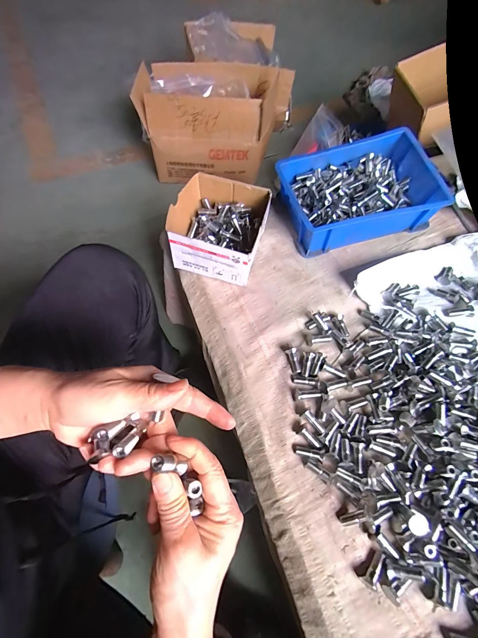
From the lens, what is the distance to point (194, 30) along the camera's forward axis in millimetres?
1087

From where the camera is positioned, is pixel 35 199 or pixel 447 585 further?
pixel 35 199

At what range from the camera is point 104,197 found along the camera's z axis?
107.2cm

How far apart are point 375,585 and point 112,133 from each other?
161.6 centimetres

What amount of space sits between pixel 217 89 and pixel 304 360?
1018mm

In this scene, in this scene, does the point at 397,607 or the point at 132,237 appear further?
the point at 132,237

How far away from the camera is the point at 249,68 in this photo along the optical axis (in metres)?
1.00

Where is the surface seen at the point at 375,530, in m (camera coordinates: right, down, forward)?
(0.152, 0.236, 0.334)

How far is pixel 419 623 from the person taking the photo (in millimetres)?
310

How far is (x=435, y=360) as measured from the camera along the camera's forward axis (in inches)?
16.56

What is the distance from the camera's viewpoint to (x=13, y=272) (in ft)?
2.88

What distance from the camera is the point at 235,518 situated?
218 millimetres

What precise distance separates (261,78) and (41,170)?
2.856 feet

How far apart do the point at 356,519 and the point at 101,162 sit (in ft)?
4.35

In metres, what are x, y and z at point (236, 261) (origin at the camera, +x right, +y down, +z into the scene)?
(-0.003, -0.084, 0.443)

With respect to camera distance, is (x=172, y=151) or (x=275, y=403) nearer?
(x=275, y=403)

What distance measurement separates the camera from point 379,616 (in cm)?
31.2

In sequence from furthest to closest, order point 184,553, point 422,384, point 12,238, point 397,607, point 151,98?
point 12,238 > point 151,98 > point 422,384 > point 397,607 > point 184,553

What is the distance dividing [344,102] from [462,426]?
1.61m

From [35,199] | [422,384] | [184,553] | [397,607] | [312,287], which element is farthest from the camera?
[35,199]

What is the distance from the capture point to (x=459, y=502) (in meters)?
0.35

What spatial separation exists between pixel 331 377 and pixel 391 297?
7.35 inches

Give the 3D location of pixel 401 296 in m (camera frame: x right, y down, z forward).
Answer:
(0.272, -0.038, 0.502)
